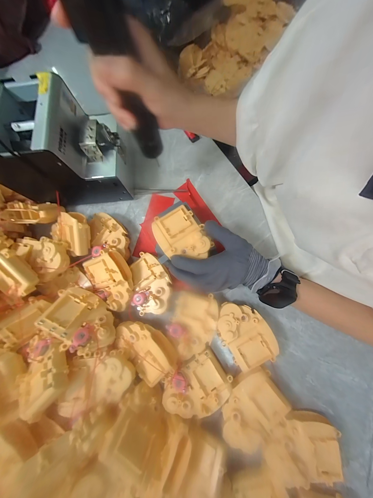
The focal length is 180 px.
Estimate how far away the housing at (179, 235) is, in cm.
27.7
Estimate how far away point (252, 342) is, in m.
0.263
